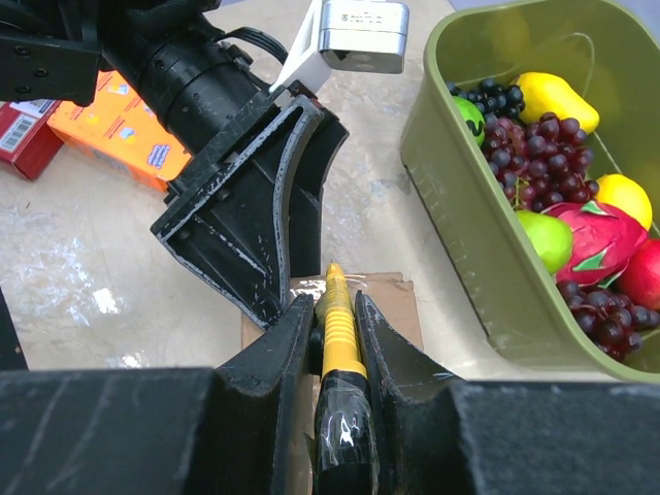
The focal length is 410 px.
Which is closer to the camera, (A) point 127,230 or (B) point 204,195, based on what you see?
(B) point 204,195

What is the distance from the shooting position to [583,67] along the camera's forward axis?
50.1 cm

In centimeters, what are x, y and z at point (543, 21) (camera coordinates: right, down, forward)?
(23.4, -26.4, 45.5)

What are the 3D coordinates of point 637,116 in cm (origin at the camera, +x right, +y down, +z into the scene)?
(35.3, -16.2, 47.2)

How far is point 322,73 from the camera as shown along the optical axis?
0.219m

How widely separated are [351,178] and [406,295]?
0.292 metres

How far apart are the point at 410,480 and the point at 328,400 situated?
0.036m

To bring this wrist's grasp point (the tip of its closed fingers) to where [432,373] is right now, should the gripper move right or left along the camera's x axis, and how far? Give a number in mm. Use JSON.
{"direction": "right", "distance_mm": 21}

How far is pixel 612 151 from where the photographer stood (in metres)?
0.510

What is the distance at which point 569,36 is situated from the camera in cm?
48.3

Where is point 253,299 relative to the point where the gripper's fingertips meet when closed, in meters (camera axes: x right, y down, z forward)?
(-0.043, 0.006, 0.065)

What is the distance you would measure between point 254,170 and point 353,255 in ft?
0.958

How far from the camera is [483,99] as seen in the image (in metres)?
0.500

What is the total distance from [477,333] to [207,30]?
15.97 inches

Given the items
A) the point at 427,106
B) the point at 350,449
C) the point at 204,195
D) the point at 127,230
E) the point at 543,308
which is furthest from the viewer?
the point at 127,230

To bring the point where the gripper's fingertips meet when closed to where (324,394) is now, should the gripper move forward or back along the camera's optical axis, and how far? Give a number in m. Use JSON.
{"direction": "back", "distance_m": 0.061}

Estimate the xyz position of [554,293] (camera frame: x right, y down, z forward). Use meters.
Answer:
(0.168, 0.031, 0.314)

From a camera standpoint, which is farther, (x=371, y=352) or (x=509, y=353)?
(x=509, y=353)

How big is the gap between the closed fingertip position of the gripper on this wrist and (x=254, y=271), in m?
0.075

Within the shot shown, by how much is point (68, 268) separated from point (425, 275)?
39.5cm

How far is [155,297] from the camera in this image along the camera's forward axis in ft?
1.413

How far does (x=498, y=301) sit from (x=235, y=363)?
14.55 inches

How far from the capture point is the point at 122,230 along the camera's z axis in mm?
448

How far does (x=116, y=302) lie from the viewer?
0.423 metres

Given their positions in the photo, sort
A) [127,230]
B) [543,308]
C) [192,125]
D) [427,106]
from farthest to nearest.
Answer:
1. [127,230]
2. [427,106]
3. [543,308]
4. [192,125]

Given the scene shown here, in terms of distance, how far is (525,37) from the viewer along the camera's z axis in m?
0.472

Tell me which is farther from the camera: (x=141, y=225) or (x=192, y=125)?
(x=141, y=225)
